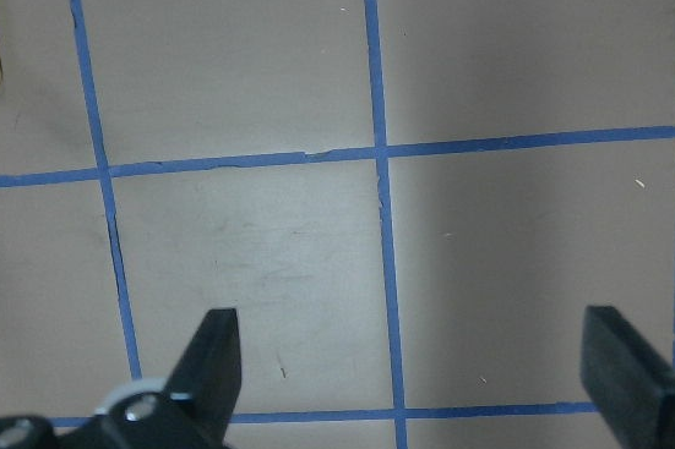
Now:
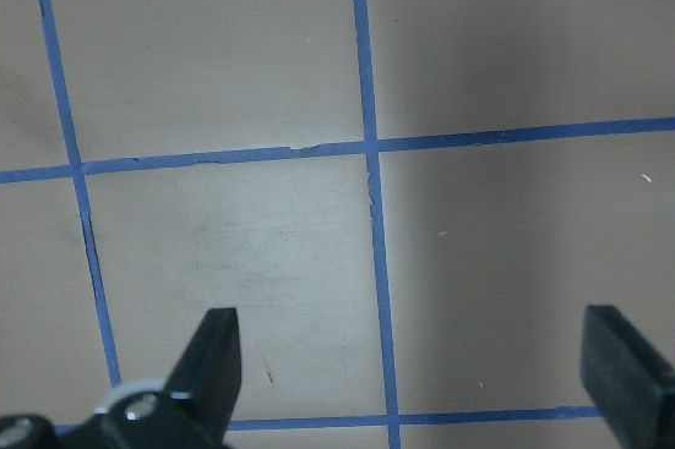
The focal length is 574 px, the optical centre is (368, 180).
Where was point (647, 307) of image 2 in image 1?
[642, 306]
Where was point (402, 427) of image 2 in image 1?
[408, 421]
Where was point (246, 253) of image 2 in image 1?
[262, 253]
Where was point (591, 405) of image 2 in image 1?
[591, 403]
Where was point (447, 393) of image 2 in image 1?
[452, 388]
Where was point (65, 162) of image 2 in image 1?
[93, 165]
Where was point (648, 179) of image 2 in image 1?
[642, 184]
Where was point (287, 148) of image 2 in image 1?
[302, 153]
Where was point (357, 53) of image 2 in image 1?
[368, 64]
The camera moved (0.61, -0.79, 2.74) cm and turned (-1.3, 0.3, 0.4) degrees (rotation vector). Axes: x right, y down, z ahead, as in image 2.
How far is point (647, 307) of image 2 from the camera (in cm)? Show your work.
Match in image 1: (642, 306)
Lens distortion: small
Corrected for the turn = (642, 306) rotated by (1.3, -0.3, -0.4) degrees = (638, 290)
Disparity in y = 290 - 307 = -17 px
Pixels from centre = 290 - 180 = 110 px
Depth = (focal length × move down - pixels from centre × move ahead) / disparity = (574 × (-0.79) - 110 × 2.74) / (-17) = (-453.46 - 301.4) / (-17) = -754.86 / (-17) = 44.4 cm
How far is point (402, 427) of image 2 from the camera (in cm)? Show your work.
Match in image 1: (408, 421)
Lens distortion: small
Corrected for the turn = (408, 421) rotated by (1.3, -0.3, -0.4) degrees = (406, 405)
Disparity in y = 405 - 427 = -22 px
Pixels from centre = 405 - 180 = 225 px
Depth = (focal length × move down - pixels from centre × move ahead) / disparity = (574 × (-0.79) - 225 × 2.74) / (-22) = (-453.46 - 616.5) / (-22) = -1069.96 / (-22) = 48.6 cm
